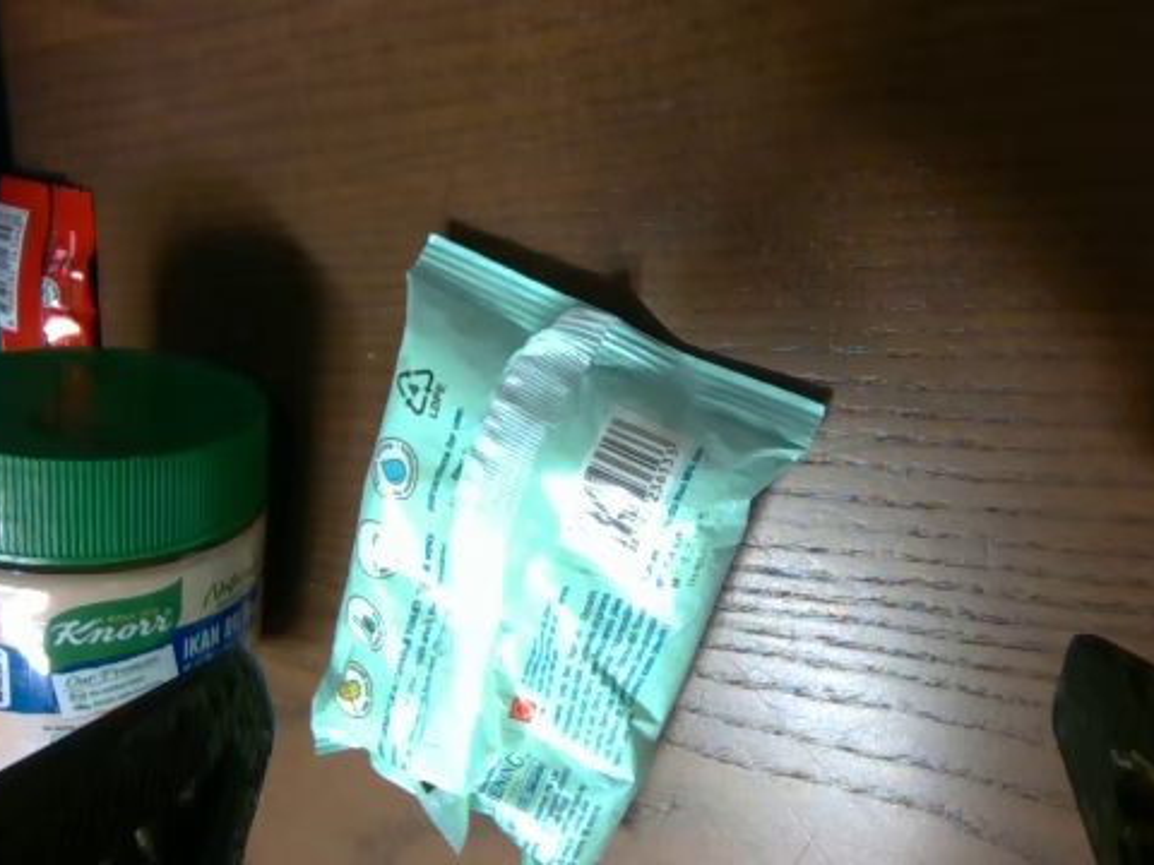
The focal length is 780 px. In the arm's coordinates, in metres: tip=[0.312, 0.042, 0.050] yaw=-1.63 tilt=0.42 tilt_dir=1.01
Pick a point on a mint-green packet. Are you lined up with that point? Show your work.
Mint-green packet: at (578, 455)
Where the gripper would land: (770, 538)
Gap right in the picture ~ -0.031 m
Gap up in the picture ~ 0.018 m
Picture right, in the arm's axes = (cos(yaw), sin(yaw)) = (cos(-1.63), sin(-1.63)) = (-0.059, -0.998)
Picture up, in the arm's axes = (-sin(yaw), cos(yaw)) = (0.998, -0.059)
Move = gap right * picture right + gap up * picture up = -0.031 * (-0.059, -0.998) + 0.018 * (0.998, -0.059) = (0.020, 0.030) m
Goal = tip + move = (0.312, 0.042) + (0.020, 0.030) = (0.332, 0.072) m
Length of the move = sqrt(0.020**2 + 0.030**2) = 0.036 m
Lined up (within 0.02 m)? 0.036 >= 0.02, so no
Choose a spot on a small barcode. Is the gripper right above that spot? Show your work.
Small barcode: at (633, 464)
Where the gripper would land: (770, 538)
Gap right in the picture ~ -0.021 m
Gap up in the picture ~ 0.017 m
Picture right, in the arm's axes = (cos(yaw), sin(yaw)) = (cos(-1.63), sin(-1.63)) = (-0.059, -0.998)
Picture up, in the arm's axes = (-sin(yaw), cos(yaw)) = (0.998, -0.059)
Move = gap right * picture right + gap up * picture up = -0.021 * (-0.059, -0.998) + 0.017 * (0.998, -0.059) = (0.018, 0.020) m
Goal = tip + move = (0.312, 0.042) + (0.018, 0.020) = (0.330, 0.062) m
Length of the move = sqrt(0.018**2 + 0.020**2) = 0.027 m
Lined up (within 0.02 m)? 0.027 >= 0.02, so no
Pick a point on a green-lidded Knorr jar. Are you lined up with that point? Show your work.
Green-lidded Knorr jar: at (82, 455)
Where the gripper would land: (770, 538)
Gap right in the picture ~ -0.119 m
Gap up in the picture ~ 0.017 m
Picture right, in the arm's axes = (cos(yaw), sin(yaw)) = (cos(-1.63), sin(-1.63)) = (-0.059, -0.998)
Picture up, in the arm's axes = (-sin(yaw), cos(yaw)) = (0.998, -0.059)
Move = gap right * picture right + gap up * picture up = -0.119 * (-0.059, -0.998) + 0.017 * (0.998, -0.059) = (0.024, 0.118) m
Goal = tip + move = (0.312, 0.042) + (0.024, 0.118) = (0.336, 0.160) m
Length of the move = sqrt(0.024**2 + 0.118**2) = 0.120 m
Lined up (within 0.02 m)? 0.120 >= 0.02, so no
